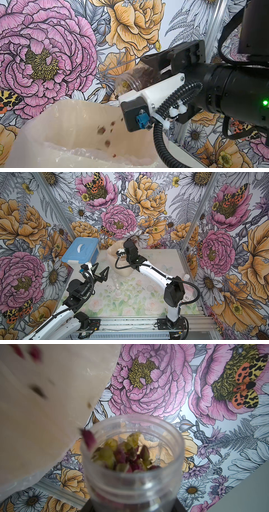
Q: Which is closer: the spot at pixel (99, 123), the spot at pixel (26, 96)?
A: It looks like the spot at pixel (99, 123) is nearer.
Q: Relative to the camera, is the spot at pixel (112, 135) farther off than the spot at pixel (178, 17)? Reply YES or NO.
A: NO.
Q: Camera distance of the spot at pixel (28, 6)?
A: It's 467 mm away.
